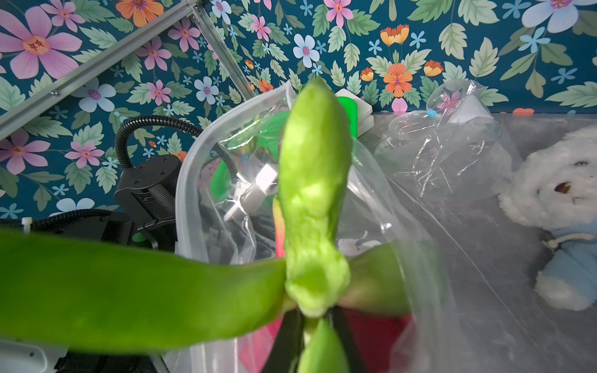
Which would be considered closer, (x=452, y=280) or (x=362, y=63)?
(x=452, y=280)

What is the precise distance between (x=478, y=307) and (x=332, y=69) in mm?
582

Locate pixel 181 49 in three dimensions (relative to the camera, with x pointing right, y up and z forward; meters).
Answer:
(-0.407, 0.393, 0.665)

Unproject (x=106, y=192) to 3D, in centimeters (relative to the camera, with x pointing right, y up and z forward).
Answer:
(-58.2, -2.9, 60.1)

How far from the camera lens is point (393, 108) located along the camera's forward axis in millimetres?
592

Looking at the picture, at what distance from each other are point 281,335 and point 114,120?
2.521ft

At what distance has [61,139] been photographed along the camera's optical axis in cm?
51.5

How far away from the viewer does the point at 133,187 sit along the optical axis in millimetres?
219

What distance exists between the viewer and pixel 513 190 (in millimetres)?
324

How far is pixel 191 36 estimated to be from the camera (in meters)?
0.68

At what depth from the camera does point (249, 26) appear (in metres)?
0.63

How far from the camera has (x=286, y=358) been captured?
6.1 cm

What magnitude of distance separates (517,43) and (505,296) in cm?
39.7

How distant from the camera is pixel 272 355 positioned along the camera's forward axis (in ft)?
0.20

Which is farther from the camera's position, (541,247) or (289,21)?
(289,21)

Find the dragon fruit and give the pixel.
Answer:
(315, 181)

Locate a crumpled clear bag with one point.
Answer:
(452, 141)

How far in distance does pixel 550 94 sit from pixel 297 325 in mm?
598

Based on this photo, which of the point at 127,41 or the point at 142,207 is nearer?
the point at 142,207
